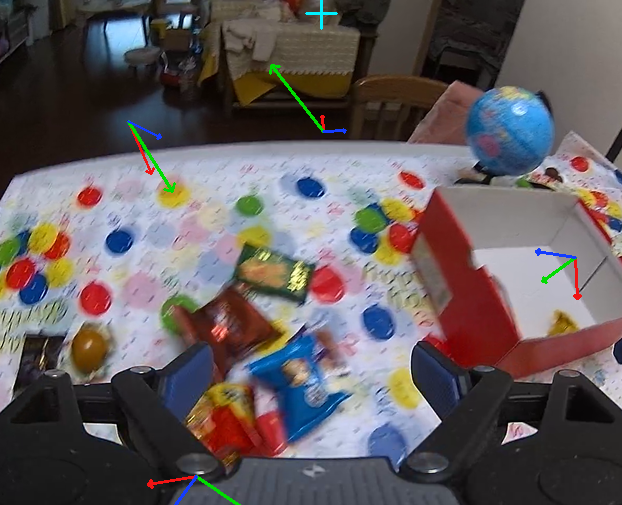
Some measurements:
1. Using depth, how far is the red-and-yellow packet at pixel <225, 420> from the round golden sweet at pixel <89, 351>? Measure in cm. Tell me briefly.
approx 15.7 cm
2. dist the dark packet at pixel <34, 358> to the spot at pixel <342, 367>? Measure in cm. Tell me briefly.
roughly 30.7 cm
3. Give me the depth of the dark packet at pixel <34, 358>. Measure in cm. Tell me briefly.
Depth: 29.8 cm.
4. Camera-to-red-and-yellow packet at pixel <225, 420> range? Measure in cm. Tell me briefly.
Estimated at 26.8 cm.
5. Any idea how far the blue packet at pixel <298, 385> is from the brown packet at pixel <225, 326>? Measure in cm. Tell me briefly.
Around 8.1 cm.
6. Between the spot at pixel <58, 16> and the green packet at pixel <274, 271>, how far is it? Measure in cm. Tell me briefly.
Around 475.0 cm, point to point.
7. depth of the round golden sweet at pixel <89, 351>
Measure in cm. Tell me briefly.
Looks like 31.9 cm.
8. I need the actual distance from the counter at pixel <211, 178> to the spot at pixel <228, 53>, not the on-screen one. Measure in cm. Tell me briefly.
Close to 148.9 cm.
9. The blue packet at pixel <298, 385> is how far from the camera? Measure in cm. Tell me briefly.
Estimated at 32.4 cm.
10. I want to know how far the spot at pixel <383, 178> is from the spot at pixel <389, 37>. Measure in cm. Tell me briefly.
About 177.9 cm.
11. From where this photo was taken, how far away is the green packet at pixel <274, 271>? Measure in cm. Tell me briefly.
42.8 cm.
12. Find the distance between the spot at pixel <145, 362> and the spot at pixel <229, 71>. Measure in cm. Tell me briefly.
About 181.1 cm.
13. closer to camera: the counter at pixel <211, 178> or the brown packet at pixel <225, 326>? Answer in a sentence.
The brown packet is closer to the camera.
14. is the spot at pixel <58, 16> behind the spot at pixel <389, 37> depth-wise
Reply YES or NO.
YES.
